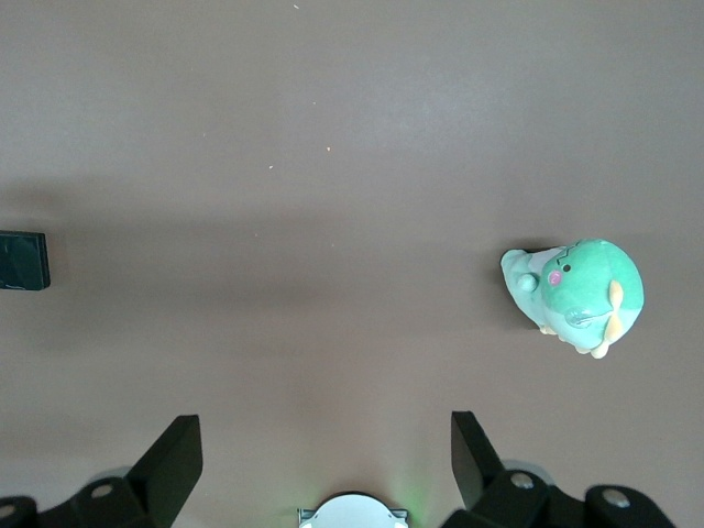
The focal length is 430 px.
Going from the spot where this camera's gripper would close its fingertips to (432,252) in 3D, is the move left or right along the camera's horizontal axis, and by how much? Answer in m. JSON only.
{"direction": "right", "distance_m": 0.124}

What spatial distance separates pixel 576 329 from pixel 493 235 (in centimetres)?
18.6

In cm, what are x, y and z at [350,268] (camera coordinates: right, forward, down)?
(-0.6, 62.3, 0.5)

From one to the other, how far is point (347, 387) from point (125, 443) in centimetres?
38.3

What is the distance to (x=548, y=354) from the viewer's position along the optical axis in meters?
0.66

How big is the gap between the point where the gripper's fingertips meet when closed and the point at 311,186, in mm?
465

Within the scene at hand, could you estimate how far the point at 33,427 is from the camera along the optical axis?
693mm

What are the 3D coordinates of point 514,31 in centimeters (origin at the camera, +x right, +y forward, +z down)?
(20.5, 54.2, -30.1)

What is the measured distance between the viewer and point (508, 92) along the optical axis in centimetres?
56.1

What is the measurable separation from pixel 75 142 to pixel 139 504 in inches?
24.60

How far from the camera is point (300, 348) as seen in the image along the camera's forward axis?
655 mm

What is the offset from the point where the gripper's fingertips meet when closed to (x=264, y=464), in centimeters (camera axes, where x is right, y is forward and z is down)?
(-14.0, 54.5, 27.3)

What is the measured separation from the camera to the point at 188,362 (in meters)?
0.66

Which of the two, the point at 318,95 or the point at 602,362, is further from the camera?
the point at 602,362

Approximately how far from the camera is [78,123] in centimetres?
57.4

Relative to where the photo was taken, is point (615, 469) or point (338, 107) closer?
point (338, 107)

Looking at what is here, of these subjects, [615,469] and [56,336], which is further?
[615,469]

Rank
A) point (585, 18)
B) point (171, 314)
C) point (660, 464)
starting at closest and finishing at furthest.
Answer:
point (585, 18) < point (171, 314) < point (660, 464)

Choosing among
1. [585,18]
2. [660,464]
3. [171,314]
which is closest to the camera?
[585,18]

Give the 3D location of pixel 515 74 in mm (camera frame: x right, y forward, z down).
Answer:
(211, 555, -252)

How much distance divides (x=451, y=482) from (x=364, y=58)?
67.4cm

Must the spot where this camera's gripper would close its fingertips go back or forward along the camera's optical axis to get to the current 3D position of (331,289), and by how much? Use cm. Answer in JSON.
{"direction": "forward", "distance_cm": 46.7}

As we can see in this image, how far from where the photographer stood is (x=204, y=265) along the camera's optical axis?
623mm

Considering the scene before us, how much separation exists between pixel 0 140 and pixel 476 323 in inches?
28.43

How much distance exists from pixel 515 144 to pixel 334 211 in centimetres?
26.3

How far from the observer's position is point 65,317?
0.64 m

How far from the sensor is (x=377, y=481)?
0.72 metres
